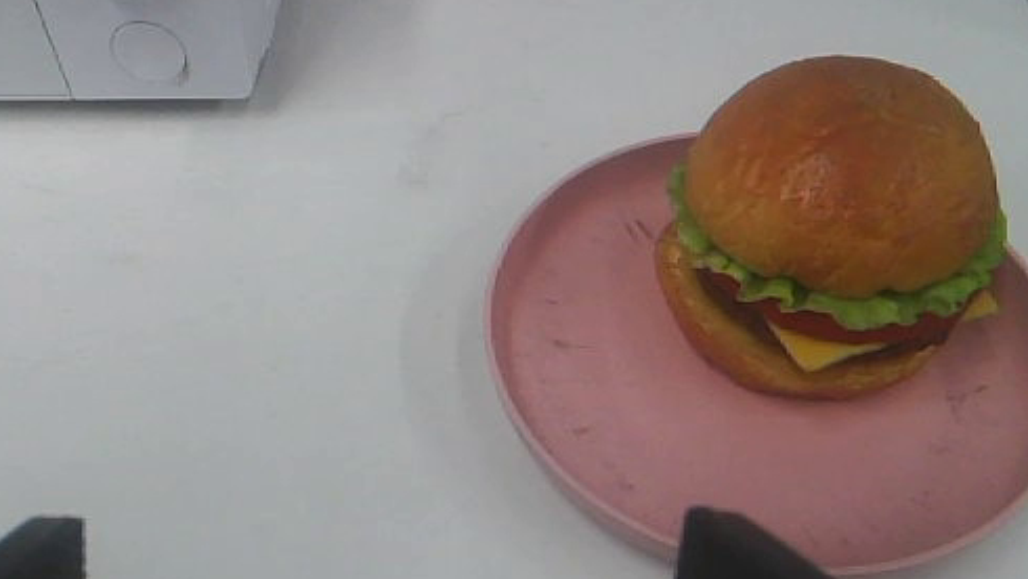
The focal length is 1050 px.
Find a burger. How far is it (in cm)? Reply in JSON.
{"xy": [831, 242], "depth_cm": 34.9}
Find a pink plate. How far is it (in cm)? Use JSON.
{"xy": [884, 481], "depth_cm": 37.3}
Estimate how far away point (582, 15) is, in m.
0.566
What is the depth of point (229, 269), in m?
0.463
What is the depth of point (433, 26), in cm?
56.9
